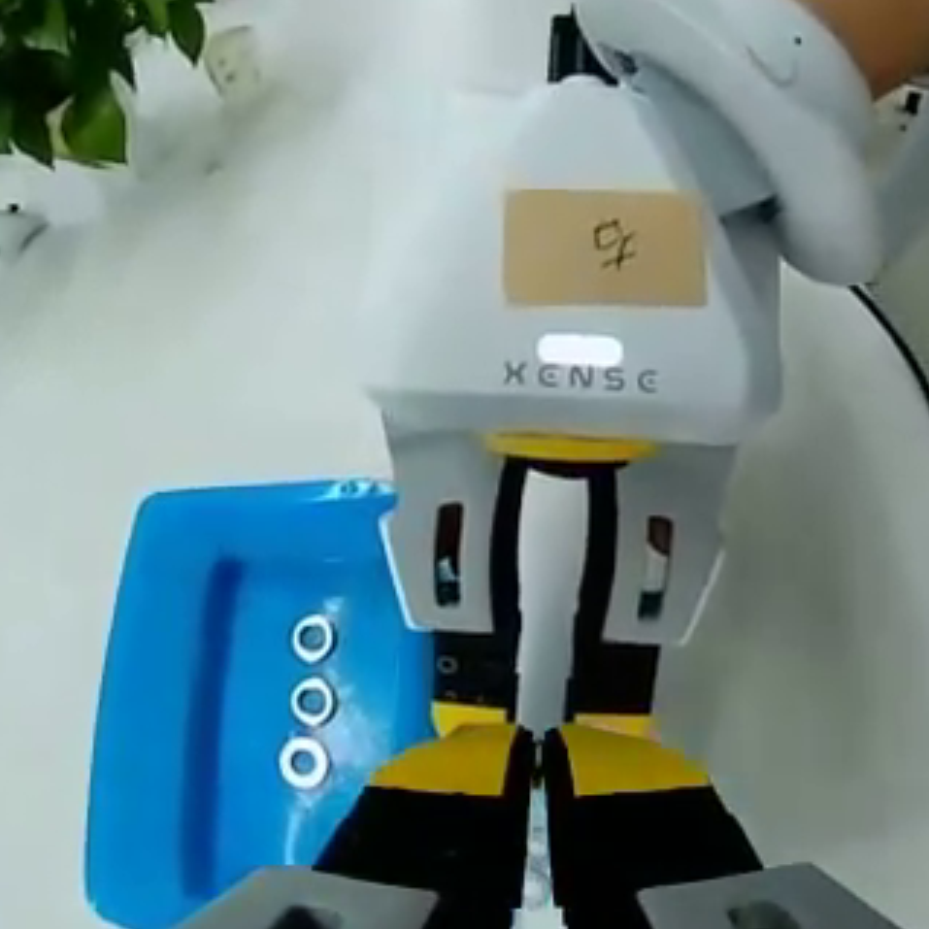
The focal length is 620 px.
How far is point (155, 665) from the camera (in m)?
0.193
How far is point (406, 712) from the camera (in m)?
0.209
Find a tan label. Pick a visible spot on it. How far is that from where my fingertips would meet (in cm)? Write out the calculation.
Where the fingertips would meet: at (552, 737), depth ~ 11.6 cm
Tan label: at (575, 248), depth ~ 7.5 cm
Ahead = object depth - fingertip depth = 7.5 - 11.6 = -4.1 cm
Right of the fingertips ~ 0.2 cm
Down from the fingertips ~ -8.4 cm
Distance = sqrt(ahead**2 + right**2 + down**2) = sqrt((-4.1)**2 + 0.2**2 + (-8.4)**2) = 9.3 cm
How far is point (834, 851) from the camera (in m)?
0.169
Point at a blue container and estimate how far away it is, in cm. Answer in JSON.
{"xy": [193, 808], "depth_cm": 18.4}
